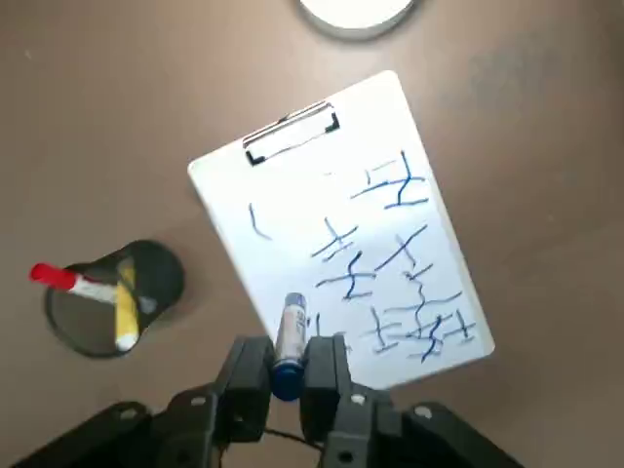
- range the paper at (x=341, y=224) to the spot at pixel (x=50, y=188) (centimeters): 31.3
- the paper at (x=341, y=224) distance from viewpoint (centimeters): 38.0
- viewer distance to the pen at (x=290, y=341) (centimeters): 14.6
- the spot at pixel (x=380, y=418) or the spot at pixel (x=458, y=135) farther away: spot at pixel (x=458, y=135)
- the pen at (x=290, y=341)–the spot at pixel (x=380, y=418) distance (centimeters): 5.4
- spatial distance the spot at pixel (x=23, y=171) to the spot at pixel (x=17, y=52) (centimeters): 11.7
